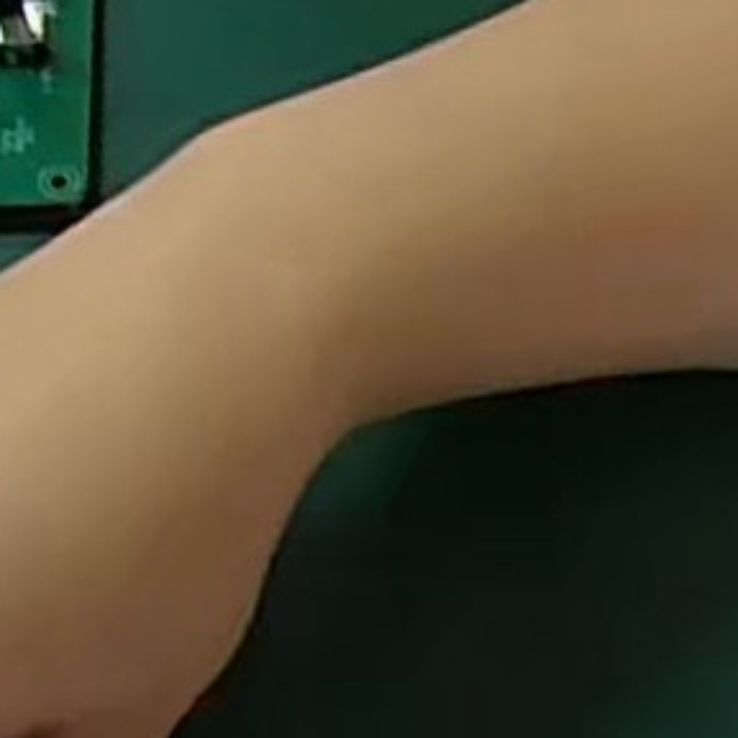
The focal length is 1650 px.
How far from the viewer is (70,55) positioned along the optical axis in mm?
344

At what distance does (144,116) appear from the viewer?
1.143 feet

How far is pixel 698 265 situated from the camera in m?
0.27

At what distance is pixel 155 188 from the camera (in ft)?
0.81

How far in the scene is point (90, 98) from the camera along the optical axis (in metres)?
0.34

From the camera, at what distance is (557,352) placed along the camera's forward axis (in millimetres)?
264

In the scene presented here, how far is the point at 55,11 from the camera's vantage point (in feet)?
1.15

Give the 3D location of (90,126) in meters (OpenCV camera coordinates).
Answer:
(-0.057, -0.049, 0.334)

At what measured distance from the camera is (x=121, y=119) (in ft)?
1.13

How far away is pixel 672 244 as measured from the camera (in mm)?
268

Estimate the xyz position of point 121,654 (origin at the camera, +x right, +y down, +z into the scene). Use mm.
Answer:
(-32, 37, 212)
